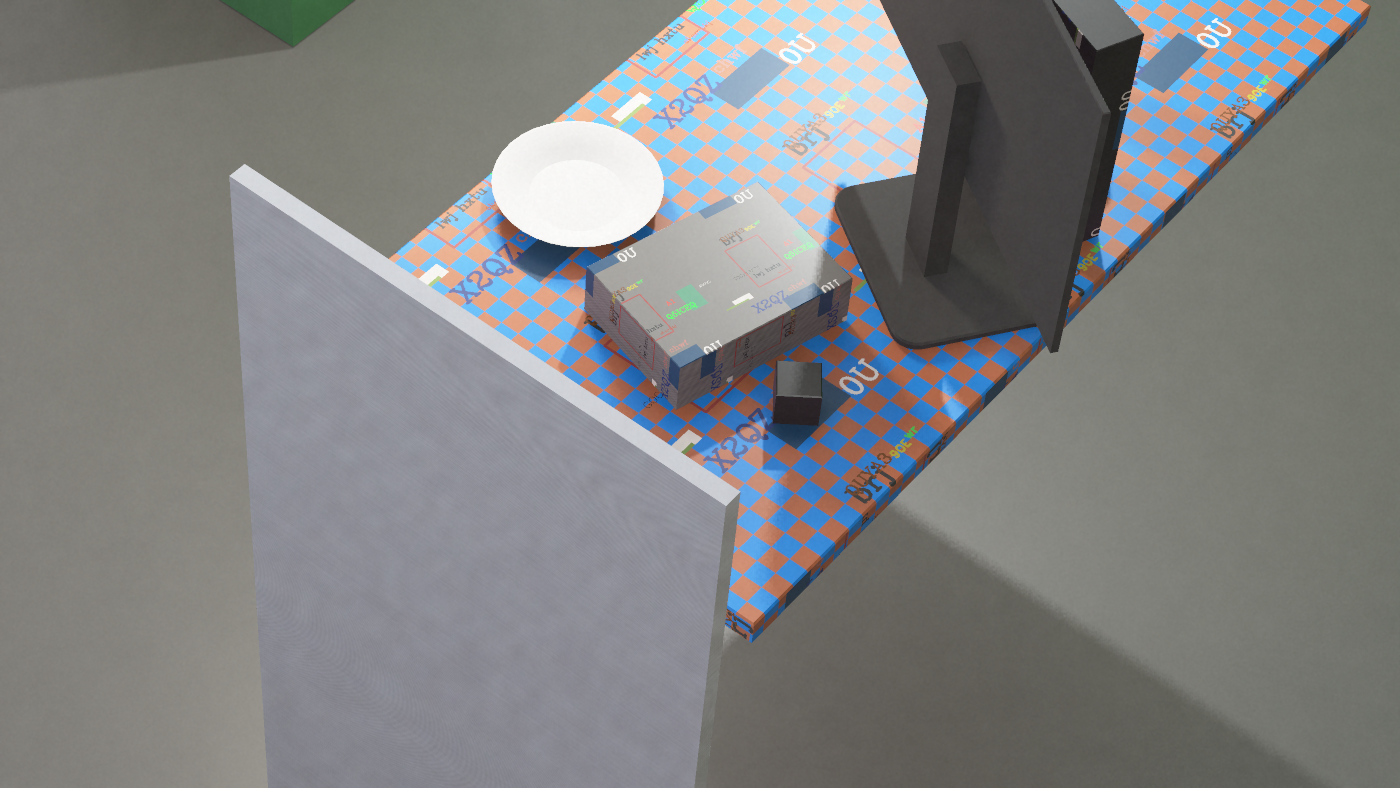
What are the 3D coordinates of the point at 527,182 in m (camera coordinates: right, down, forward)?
(-0.174, -0.214, 3.439)

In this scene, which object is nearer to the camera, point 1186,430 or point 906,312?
point 906,312

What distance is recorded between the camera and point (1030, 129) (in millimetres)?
3086

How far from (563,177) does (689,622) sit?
0.621 meters

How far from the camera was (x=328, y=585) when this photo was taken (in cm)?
342.8

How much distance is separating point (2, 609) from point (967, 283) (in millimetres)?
1361

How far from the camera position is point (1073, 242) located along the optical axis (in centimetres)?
303.5

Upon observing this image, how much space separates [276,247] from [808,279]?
0.536 meters

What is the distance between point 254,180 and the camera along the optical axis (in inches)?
120.46

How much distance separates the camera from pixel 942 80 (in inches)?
126.55

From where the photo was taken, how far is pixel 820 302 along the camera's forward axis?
3.300 metres

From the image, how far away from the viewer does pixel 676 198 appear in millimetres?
3446

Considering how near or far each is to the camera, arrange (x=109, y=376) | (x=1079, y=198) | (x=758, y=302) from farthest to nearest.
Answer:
1. (x=109, y=376)
2. (x=758, y=302)
3. (x=1079, y=198)

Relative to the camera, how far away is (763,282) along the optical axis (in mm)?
3296

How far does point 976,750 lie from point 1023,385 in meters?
0.577

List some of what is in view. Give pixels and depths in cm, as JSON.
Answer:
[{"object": "box", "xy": [717, 294], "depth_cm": 328.2}, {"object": "plate", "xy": [577, 184], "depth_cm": 344.4}]

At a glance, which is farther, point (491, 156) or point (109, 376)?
point (491, 156)

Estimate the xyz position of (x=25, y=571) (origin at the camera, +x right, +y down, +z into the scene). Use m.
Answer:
(-0.818, 0.215, 4.125)
